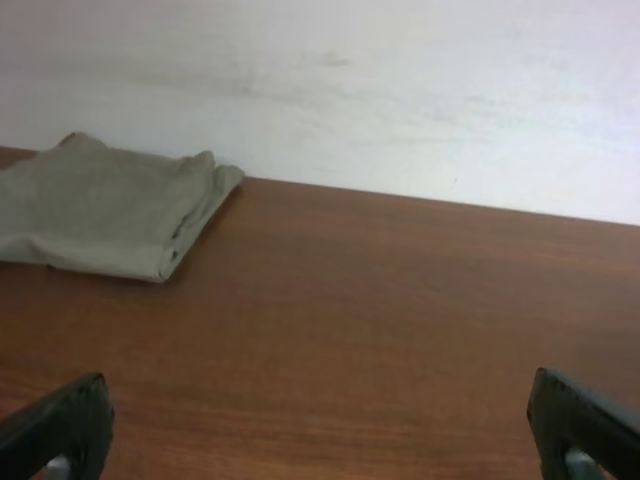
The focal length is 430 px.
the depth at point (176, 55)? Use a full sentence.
Looking through the camera, point (176, 55) is about 57.3 cm away.
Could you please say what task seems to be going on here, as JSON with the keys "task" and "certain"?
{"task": "possibly handling or folding a piece of cloth", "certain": false}
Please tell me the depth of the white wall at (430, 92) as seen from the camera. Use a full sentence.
The camera is separated from the white wall at (430, 92) by 56.1 cm.
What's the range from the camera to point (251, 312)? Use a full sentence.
Measured from the camera, point (251, 312) is 37.8 cm away.
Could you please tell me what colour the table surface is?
The table surface is brown.
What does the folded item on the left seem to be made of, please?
Fabric or cloth
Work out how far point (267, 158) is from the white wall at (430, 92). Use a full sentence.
In the real scene, point (267, 158) and the white wall at (430, 92) are separated by 24.1 cm, point to point.
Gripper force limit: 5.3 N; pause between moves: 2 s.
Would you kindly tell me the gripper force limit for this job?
The gripper force limit is 5.3 N.
